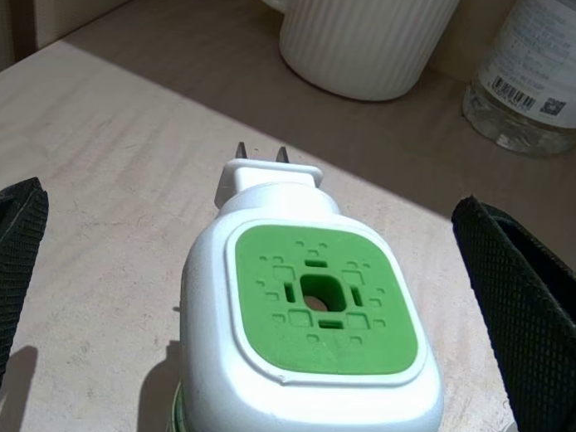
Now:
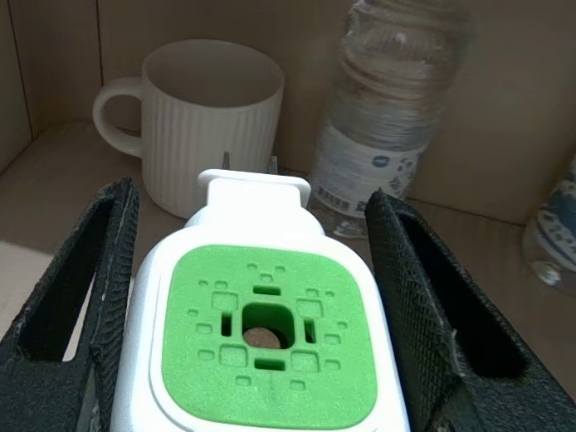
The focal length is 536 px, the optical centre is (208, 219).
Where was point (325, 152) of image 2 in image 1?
[522, 30]
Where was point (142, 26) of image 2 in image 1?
out of view
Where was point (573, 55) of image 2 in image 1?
out of view
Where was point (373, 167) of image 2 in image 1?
out of view
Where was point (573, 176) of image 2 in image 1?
out of view
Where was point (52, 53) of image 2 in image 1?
out of view
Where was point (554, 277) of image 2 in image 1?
out of view
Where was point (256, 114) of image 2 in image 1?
out of view
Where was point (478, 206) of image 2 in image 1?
out of view
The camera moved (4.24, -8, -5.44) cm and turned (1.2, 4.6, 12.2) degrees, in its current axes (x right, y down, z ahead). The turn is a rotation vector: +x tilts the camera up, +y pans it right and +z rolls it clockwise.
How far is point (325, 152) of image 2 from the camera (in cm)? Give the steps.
In image 1: (522, 30)
Lens distortion: small
With the camera's turn undone = (522, 30) rotated by (-1.2, -4.6, -12.2) degrees = (422, -5)
Shift in y = -5 - 152 = -157 px
Pixels from centre = -5 - 219 = -224 px
Depth = (focal length · move down - pixels from centre · move ahead) / shift = (536 · (-8) - (-224) · (-5.44)) / (-157) = (-4288 - 1218.56) / (-157) = -5506.56 / (-157) = 35.1 cm
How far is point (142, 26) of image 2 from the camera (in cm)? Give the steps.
In image 1: out of view, so can't triangulate
Depth by eye ≈ 39.9 cm
